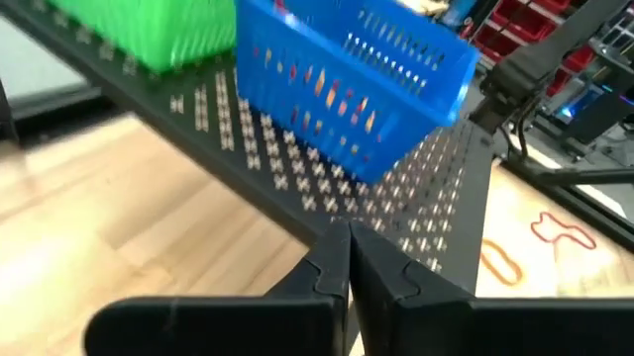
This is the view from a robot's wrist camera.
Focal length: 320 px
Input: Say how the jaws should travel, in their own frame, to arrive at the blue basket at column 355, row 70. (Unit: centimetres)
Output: Right by 0.4 centimeters, up by 5.3 centimeters and forward by 3.9 centimeters.
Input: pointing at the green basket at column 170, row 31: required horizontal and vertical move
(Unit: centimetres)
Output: Left by 7.9 centimeters and up by 7.0 centimeters.
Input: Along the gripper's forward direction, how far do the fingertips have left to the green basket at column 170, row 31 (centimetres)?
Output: 6.4 centimeters.
